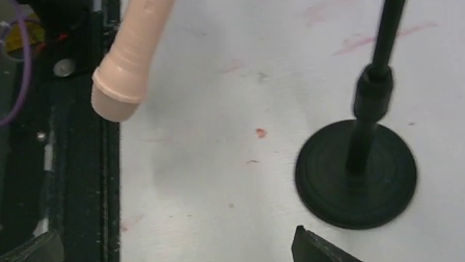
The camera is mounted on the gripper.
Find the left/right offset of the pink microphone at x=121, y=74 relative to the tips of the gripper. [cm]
5.2 to the left
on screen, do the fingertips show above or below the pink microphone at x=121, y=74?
below
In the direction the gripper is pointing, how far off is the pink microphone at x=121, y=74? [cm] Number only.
21.3
